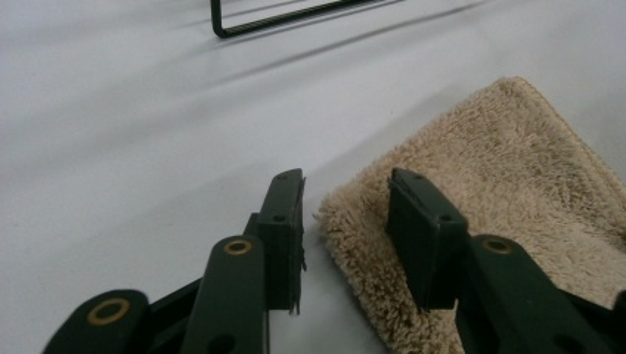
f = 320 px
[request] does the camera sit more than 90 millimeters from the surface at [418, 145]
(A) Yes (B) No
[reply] (A)
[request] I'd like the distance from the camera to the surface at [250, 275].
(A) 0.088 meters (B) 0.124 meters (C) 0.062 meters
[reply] (C)
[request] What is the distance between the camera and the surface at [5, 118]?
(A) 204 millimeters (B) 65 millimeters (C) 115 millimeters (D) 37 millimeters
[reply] (C)
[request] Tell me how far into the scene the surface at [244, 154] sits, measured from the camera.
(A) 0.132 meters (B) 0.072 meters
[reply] (A)
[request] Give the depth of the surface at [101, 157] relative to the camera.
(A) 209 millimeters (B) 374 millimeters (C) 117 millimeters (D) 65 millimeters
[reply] (C)
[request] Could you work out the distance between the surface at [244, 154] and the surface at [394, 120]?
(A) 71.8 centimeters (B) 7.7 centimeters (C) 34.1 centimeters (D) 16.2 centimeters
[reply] (B)
